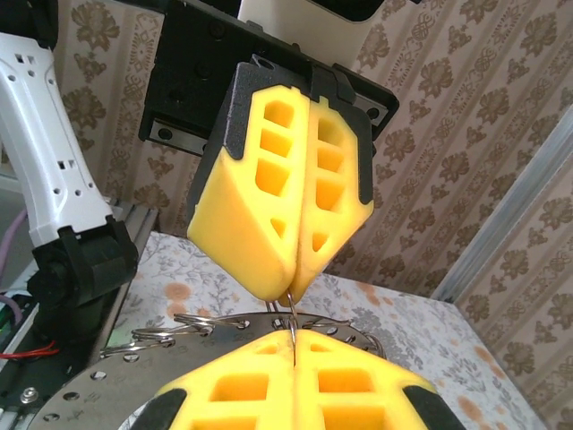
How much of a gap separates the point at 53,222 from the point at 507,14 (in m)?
0.749

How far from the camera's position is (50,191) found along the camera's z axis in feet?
1.054

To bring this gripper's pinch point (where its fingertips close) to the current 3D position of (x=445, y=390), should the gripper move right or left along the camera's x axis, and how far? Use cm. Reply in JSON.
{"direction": "right", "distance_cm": 25.6}

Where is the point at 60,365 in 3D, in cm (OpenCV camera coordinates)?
(-24.5, 16.1, 37.1)

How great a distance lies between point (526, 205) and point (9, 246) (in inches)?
35.60

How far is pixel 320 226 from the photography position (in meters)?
0.098

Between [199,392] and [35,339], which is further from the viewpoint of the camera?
[35,339]

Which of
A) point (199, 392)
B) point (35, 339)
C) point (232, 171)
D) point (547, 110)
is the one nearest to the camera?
point (199, 392)

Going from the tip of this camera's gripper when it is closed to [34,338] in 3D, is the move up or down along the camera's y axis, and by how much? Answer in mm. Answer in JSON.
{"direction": "down", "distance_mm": 99}

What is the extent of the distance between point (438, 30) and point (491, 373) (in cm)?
63.4

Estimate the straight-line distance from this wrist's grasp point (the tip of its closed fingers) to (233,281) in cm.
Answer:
51.9

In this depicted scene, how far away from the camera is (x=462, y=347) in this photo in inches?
27.35

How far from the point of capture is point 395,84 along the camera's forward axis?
635mm

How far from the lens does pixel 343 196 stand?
10.7cm

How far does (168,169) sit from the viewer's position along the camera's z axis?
657 millimetres

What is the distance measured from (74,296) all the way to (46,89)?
20.5 centimetres

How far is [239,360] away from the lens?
0.074 m

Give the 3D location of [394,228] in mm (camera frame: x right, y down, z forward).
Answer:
(239, 32, 794)

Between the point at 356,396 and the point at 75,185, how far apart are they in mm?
359

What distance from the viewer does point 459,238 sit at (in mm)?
833

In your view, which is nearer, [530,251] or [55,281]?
[55,281]

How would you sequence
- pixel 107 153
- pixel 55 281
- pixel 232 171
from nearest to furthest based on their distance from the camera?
pixel 232 171 → pixel 55 281 → pixel 107 153

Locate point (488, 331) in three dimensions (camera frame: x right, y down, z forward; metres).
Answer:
(0.451, 0.265, 0.783)

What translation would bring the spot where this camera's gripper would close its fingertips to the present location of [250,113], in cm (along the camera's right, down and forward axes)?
(-1.2, -6.5, 0.8)

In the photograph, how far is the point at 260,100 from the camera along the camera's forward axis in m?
0.105

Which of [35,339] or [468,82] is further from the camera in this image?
[468,82]
